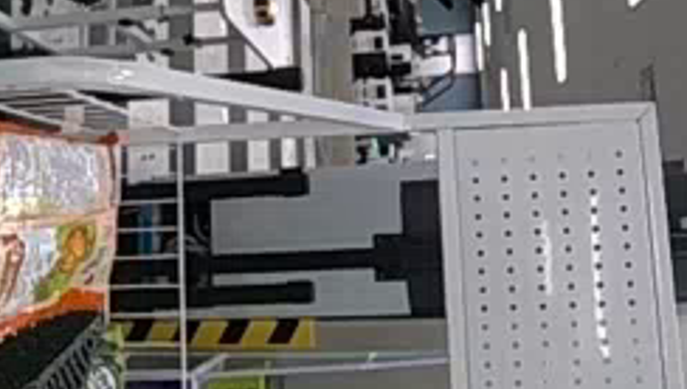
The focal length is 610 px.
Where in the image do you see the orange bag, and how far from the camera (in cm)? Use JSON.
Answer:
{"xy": [12, 229], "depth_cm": 42.9}

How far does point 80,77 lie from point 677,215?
4.640 ft

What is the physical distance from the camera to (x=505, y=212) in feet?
1.820

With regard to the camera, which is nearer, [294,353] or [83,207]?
[83,207]

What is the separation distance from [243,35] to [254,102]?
1.240 metres

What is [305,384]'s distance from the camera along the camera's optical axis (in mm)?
2269

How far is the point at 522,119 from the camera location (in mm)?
549

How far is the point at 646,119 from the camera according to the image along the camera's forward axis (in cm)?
53.6

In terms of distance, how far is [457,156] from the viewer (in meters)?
0.557

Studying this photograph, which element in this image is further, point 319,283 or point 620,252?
point 319,283

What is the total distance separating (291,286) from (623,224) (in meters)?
1.322

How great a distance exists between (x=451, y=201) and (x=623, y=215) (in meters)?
0.152

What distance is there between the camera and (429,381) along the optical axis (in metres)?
2.193

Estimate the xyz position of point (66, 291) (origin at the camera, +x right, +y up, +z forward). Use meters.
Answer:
(-0.222, -0.077, 0.493)

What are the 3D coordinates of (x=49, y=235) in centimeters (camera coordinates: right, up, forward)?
(-22.1, -3.0, 45.9)

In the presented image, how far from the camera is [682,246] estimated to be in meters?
1.373

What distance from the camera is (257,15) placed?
5.542 feet
